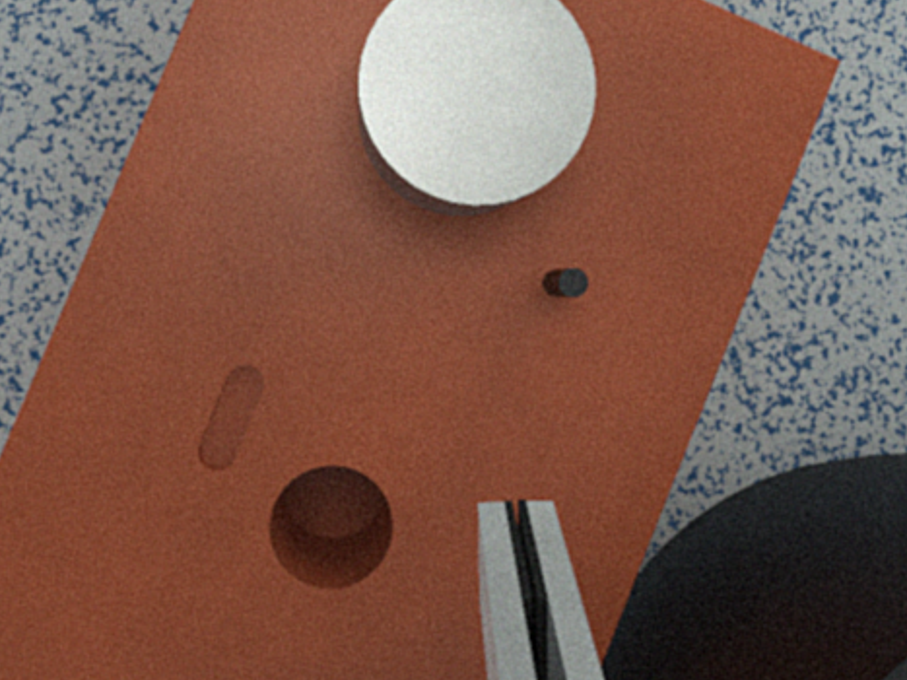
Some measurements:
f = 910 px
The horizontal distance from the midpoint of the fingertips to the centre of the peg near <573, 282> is 1.8 inches.
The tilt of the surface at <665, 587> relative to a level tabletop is 80°.
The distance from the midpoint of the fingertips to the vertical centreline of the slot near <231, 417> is 2.0 inches.
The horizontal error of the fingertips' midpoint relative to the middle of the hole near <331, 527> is 1.4 inches.
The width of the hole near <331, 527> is 1.2 inches.
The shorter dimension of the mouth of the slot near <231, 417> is 0.4 inches.
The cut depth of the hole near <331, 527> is 1.8 inches.
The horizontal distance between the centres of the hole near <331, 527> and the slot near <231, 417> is 1.4 inches.
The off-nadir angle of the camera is 7°.
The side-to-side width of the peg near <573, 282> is 0.3 inches.
